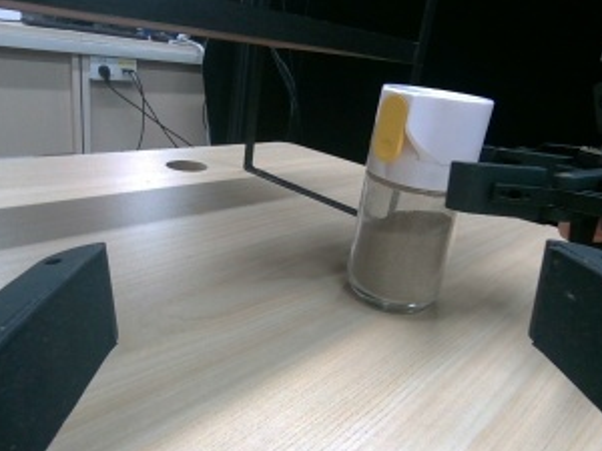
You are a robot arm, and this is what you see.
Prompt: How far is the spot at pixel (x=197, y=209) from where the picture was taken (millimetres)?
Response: The camera is 379 millimetres from the spot at pixel (x=197, y=209).

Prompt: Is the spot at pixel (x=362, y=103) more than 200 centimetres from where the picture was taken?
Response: no

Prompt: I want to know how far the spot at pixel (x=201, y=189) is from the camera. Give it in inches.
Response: Around 17.0 inches.

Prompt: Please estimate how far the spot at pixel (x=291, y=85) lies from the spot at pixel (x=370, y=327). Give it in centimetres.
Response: Roughly 140.9 centimetres.

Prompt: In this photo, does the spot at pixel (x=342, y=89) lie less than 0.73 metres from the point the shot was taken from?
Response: no

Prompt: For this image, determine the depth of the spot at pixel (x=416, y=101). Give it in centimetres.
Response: Depth: 22.4 centimetres.

